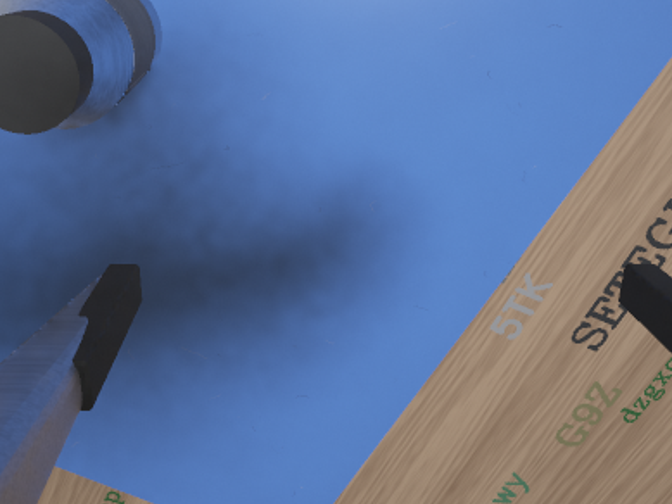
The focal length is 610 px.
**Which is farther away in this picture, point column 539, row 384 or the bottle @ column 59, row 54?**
point column 539, row 384

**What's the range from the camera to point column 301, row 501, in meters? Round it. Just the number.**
0.34

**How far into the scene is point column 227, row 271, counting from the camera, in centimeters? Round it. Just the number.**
27

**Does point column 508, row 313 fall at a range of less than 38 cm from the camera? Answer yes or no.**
yes

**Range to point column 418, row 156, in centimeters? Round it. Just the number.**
25

